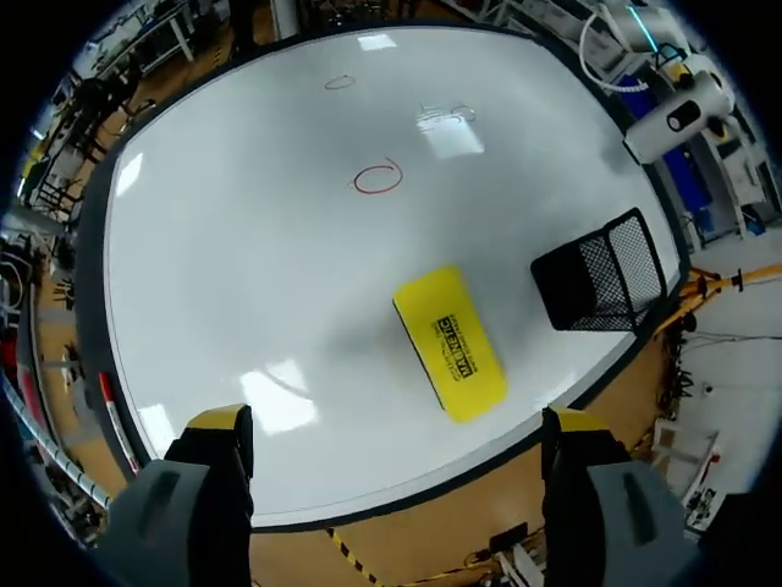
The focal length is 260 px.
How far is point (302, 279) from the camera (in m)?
0.194
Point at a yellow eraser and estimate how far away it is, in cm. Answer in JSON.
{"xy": [435, 308], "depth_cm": 17.6}
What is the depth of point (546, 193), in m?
0.229
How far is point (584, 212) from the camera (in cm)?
23.4
